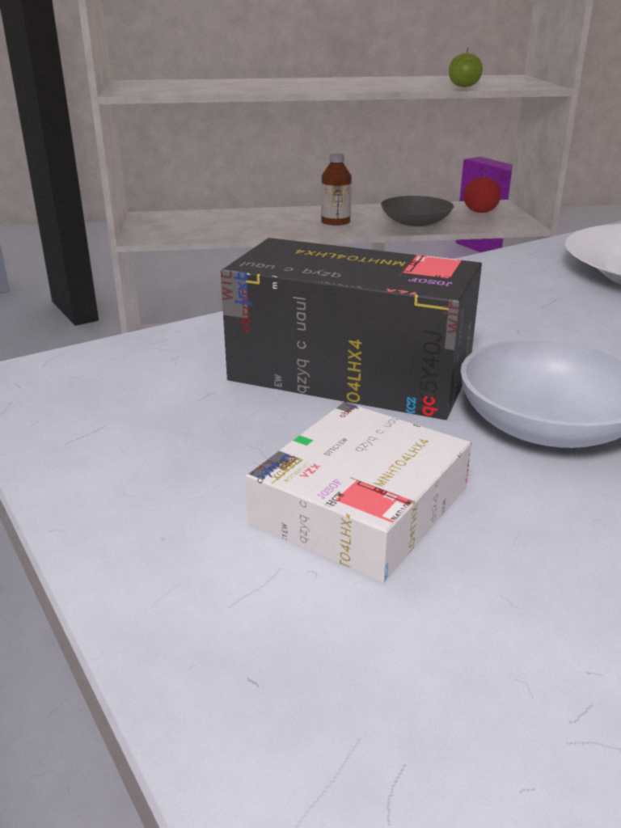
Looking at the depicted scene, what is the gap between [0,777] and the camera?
1.120 m

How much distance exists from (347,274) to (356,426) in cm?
10.4

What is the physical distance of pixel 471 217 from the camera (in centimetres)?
168.8

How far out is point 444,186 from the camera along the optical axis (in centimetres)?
378.9

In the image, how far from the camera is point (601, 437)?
1.254 feet

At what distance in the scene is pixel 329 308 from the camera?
428 millimetres

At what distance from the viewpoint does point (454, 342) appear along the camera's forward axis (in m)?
0.411

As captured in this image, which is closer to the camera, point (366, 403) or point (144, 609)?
point (144, 609)

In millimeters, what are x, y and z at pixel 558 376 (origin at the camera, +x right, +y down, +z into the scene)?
(149, -23, 460)

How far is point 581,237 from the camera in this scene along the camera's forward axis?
68.1 centimetres

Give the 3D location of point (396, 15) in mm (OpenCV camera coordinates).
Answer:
(380, -1757, 3388)

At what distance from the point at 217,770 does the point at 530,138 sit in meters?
1.678

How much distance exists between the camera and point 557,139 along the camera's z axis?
1542 mm

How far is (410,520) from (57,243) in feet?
7.790

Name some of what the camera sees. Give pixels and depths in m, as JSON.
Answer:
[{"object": "box", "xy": [351, 324], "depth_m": 0.428}]

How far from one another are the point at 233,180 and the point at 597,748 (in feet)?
11.943

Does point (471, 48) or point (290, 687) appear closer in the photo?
point (290, 687)

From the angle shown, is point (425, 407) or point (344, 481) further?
point (425, 407)
